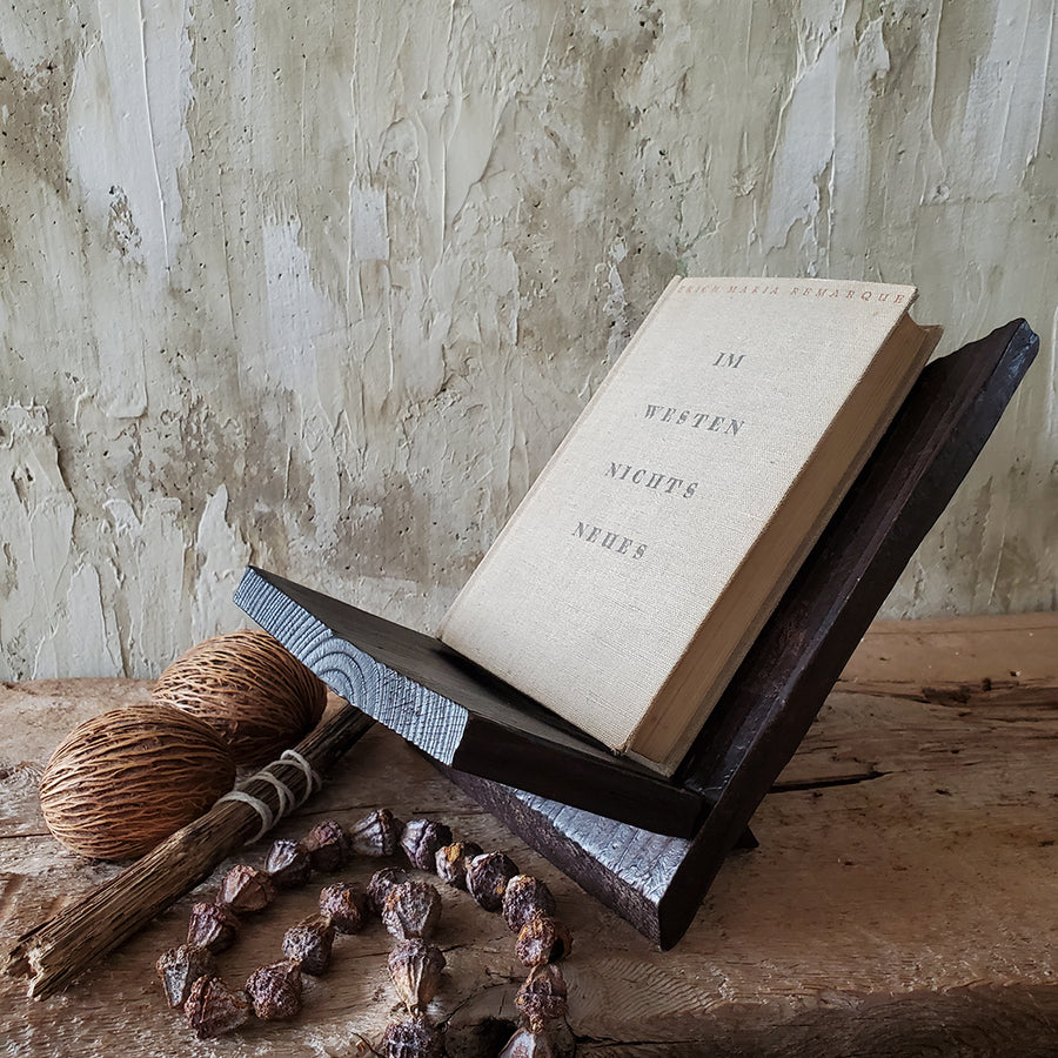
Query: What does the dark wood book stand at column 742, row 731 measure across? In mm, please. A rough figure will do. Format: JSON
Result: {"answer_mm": 175}
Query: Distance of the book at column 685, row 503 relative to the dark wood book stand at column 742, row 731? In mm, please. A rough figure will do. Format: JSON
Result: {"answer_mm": 79}
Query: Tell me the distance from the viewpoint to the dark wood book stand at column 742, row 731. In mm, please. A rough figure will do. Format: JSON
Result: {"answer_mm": 482}
